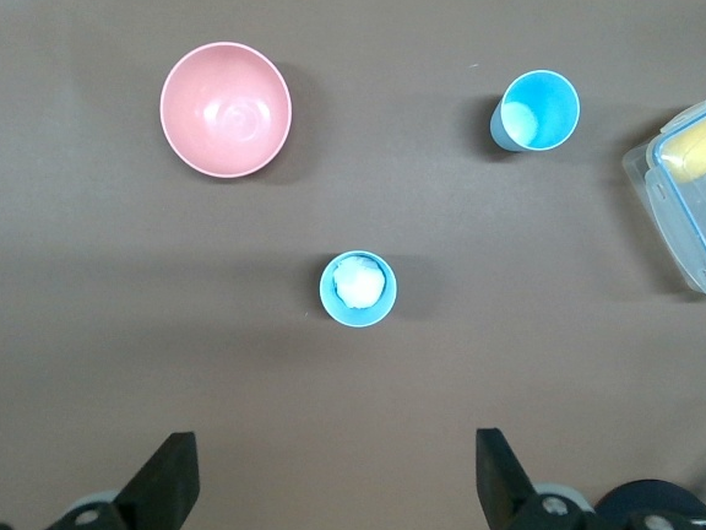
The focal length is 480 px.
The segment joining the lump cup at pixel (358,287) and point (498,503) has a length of 40 centimeters.
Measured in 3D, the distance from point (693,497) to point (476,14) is 61 centimeters.
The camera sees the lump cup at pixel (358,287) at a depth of 52 centimeters.
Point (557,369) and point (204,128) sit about 49 centimeters from each other.
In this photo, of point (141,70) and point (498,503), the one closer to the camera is point (498,503).
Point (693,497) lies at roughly 53 centimeters from the camera.
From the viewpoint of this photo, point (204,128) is 51 centimeters away.
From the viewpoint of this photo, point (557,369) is 55 centimeters away.
